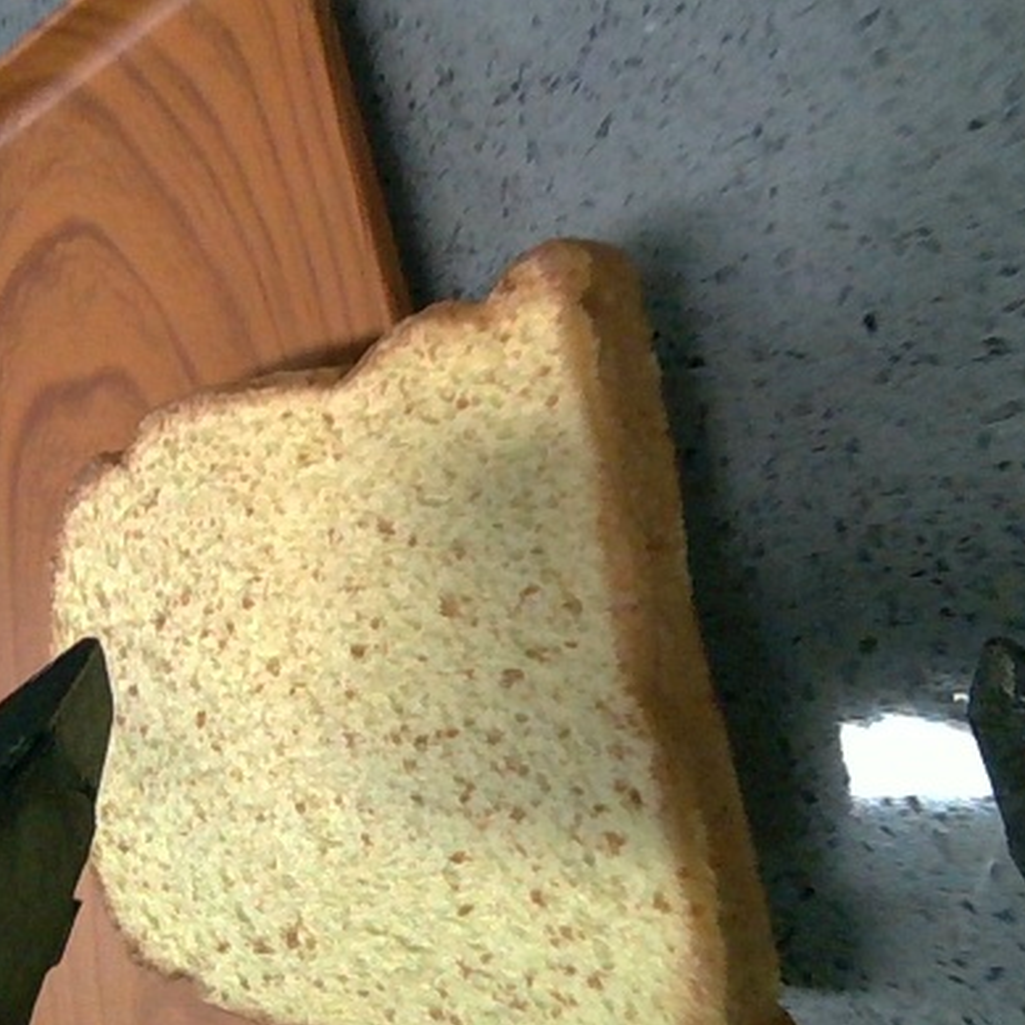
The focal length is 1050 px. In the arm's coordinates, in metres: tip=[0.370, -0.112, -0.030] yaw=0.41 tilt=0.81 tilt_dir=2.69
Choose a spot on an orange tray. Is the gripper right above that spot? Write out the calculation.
Orange tray: at (135, 220)
Spot straight below the gripper: (644, 633)
Gap right in the image ≈ -0.126 m
Gap up in the image ≈ 0.072 m
Image right, in the arm's axes = (cos(yaw), sin(yaw)) = (cos(0.41), sin(0.41)) = (0.917, 0.399)
Image up, in the arm's axes = (-sin(yaw), cos(yaw)) = (-0.399, 0.917)
Move = gap right * image right + gap up * image up = -0.126 * (0.917, 0.399) + 0.072 * (-0.399, 0.917) = (-0.144, 0.016) m
Goal = tip + move = (0.370, -0.112) + (-0.144, 0.016) = (0.226, -0.096) m
Length of the move = sqrt((-0.144)^2 + 0.016^2) = 0.145 m
Lined up (within 0.02 m)? 0.145 >= 0.02, so no
